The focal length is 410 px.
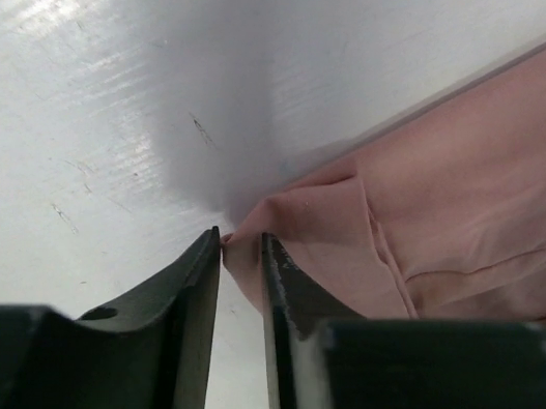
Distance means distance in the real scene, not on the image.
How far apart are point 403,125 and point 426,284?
0.243ft

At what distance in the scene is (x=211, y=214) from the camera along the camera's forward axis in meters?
0.16

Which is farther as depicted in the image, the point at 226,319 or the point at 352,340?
the point at 226,319

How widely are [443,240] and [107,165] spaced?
13.4 cm

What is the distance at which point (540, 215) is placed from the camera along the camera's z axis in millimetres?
170

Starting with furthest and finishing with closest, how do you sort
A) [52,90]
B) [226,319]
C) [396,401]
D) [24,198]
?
[24,198]
[52,90]
[226,319]
[396,401]

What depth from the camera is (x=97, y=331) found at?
0.03 meters

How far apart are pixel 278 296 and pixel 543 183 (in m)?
0.13

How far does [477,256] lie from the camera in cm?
17.6

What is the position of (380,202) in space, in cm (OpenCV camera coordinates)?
(4.1, -0.1, 15.7)

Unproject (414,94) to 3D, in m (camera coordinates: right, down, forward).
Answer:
(0.050, -0.039, 0.144)

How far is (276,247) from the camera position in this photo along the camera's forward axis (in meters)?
0.13

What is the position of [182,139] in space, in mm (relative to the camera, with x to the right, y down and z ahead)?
(-32, -23, 141)

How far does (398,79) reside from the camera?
0.14m

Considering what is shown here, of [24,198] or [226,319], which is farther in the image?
[24,198]

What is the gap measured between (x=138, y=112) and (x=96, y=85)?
0.59 inches

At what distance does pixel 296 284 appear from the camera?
0.314 feet

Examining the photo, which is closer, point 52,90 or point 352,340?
point 352,340

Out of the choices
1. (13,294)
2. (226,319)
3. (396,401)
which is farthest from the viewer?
(13,294)

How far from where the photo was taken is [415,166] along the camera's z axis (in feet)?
0.50

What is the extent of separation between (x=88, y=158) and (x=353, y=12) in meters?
0.10

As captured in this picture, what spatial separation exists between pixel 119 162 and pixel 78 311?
0.08m

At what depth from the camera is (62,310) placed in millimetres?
180
